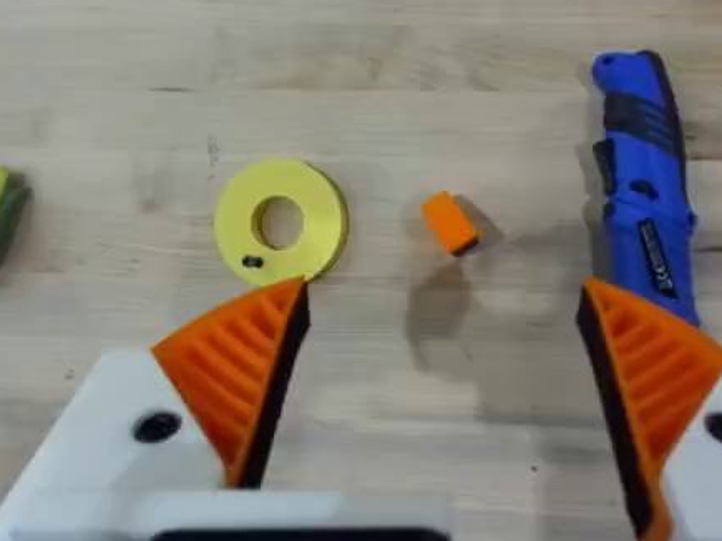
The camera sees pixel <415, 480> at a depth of 0.421 m.
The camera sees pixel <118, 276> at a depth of 0.465 m.
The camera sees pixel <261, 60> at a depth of 0.446 m.
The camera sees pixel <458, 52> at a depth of 0.418 m.
